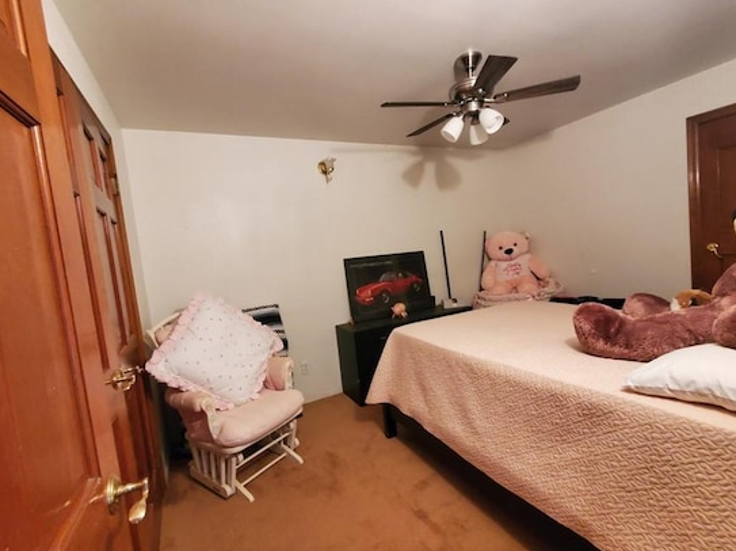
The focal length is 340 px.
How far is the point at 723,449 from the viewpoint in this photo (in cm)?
85

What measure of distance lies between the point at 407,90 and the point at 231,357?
6.58 ft

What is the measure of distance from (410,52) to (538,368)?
166 centimetres

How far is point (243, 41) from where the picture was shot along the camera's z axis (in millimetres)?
1606

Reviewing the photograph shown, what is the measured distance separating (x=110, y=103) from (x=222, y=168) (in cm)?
79

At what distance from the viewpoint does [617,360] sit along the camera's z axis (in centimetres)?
138

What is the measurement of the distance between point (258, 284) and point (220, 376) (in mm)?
1039

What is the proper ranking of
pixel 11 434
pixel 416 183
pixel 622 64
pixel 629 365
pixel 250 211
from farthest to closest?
pixel 416 183
pixel 250 211
pixel 622 64
pixel 629 365
pixel 11 434

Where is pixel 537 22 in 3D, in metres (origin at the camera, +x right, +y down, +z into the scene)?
(0.82, -1.22, 1.64)

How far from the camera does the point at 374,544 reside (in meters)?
1.53

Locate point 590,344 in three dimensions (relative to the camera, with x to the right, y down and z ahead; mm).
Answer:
(938, 287, 1431)

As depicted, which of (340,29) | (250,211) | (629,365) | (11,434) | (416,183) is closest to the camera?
(11,434)

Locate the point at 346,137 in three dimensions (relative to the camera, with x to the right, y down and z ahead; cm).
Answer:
(-19, -124, 307)

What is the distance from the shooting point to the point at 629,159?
9.29 ft

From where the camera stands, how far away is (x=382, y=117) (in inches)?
104

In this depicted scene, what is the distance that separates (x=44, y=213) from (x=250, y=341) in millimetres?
1711

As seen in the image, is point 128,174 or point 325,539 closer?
point 325,539

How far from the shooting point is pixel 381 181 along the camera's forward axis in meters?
3.40

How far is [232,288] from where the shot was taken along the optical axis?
2.79m

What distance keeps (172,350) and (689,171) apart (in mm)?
3683

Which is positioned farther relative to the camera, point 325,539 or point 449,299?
point 449,299

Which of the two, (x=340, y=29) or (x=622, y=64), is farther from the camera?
(x=622, y=64)

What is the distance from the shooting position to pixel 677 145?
8.35 feet
